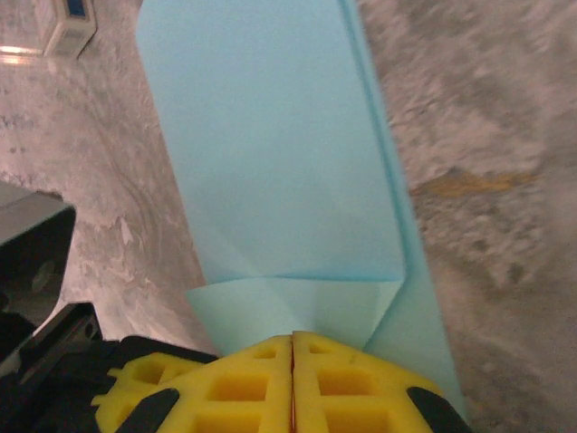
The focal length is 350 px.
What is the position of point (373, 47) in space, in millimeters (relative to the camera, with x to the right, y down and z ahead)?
(17, -34, 70)

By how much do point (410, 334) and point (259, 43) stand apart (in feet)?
0.270

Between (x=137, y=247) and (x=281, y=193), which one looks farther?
(x=137, y=247)

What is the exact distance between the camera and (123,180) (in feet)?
0.690

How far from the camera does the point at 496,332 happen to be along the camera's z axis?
0.206ft

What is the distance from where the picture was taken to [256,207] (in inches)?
4.43

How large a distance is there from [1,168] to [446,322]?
31.98 inches

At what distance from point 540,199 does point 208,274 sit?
12.2cm

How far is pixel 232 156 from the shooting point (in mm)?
117

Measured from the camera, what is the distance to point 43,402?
0.109 m

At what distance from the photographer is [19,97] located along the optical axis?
503 mm

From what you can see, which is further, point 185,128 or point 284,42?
point 185,128

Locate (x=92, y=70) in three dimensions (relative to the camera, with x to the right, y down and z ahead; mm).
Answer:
(-119, -89, 213)

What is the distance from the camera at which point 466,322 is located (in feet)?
0.220

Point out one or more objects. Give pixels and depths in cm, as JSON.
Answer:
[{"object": "paper", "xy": [270, 171], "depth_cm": 10.3}, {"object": "card", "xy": [279, 153], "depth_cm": 9.9}]

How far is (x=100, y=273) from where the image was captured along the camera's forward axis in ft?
1.052

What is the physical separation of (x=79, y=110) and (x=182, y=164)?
16.9cm
